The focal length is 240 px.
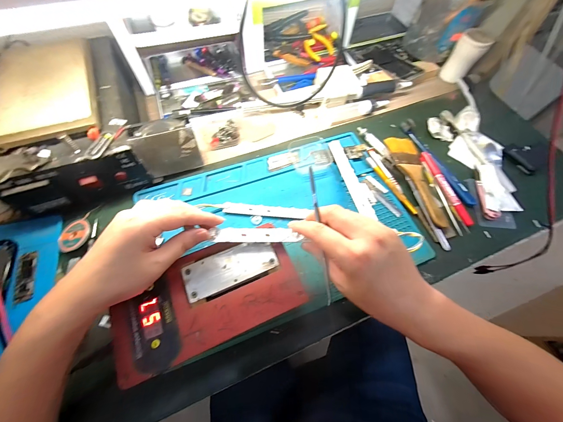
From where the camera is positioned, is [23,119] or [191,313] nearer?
[191,313]

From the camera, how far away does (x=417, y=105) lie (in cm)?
47.6

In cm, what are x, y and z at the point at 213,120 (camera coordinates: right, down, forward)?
(-12.2, -16.3, 43.5)

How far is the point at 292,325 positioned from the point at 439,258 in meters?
0.224

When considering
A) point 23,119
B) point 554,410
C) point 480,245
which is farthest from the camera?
point 480,245

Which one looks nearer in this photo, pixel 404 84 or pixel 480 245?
pixel 480 245

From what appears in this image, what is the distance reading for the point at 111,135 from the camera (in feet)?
0.998

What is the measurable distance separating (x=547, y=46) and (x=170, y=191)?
59.6 cm

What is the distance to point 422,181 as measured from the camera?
38.5 centimetres

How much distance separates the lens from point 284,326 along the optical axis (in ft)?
0.977

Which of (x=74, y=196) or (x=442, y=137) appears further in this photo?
(x=442, y=137)

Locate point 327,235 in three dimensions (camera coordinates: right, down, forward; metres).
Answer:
(0.043, 0.023, 0.228)

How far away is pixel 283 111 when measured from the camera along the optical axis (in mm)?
454

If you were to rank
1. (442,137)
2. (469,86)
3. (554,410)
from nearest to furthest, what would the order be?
(554,410), (442,137), (469,86)

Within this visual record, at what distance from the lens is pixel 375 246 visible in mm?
213

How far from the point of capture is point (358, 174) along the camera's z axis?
15.60 inches

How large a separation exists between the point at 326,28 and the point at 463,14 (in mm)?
257

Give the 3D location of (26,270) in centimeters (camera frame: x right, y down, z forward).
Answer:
(-32.2, 7.5, 30.6)

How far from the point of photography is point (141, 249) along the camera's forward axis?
0.719 feet

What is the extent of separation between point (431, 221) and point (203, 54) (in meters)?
0.533

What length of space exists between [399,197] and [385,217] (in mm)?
43

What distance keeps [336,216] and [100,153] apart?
286 millimetres

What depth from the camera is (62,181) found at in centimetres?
29.9
